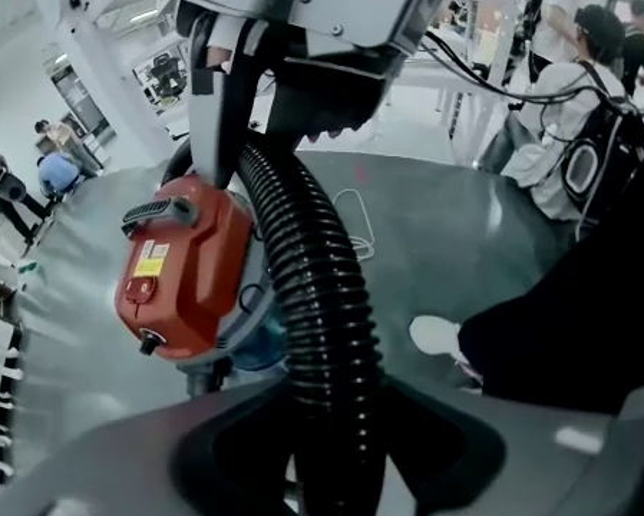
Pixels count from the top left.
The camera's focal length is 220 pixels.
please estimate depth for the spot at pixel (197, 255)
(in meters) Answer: around 0.265 meters
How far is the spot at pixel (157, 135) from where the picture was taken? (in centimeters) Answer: around 125.4 centimeters
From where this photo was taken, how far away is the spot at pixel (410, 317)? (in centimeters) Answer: around 56.5 centimeters
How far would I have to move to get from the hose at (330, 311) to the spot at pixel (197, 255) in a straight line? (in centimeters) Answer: around 25.3 centimeters
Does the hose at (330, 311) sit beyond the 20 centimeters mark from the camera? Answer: no
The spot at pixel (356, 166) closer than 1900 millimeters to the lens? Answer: yes
